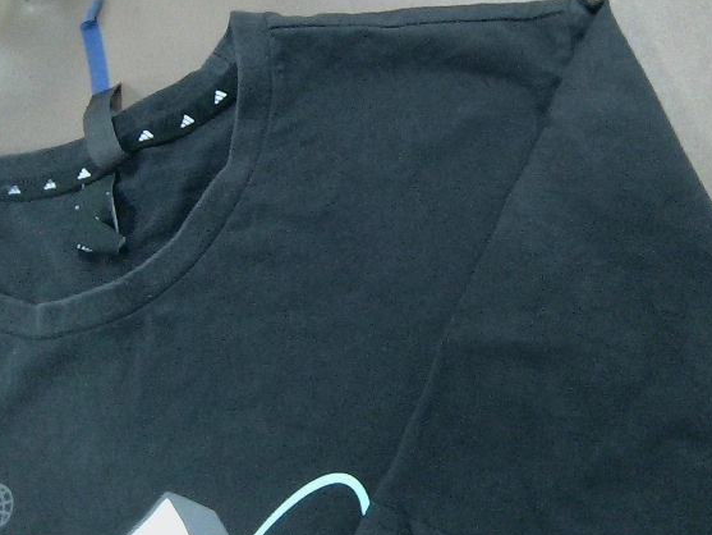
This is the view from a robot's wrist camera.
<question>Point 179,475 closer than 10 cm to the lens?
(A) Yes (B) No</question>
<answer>(B)</answer>
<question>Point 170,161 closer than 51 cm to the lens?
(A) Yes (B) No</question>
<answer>(A)</answer>
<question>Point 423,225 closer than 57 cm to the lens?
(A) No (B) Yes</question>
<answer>(B)</answer>
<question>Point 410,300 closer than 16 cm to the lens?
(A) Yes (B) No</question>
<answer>(B)</answer>
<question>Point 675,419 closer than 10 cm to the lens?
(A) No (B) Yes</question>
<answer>(A)</answer>
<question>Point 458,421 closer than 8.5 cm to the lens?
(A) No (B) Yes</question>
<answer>(A)</answer>
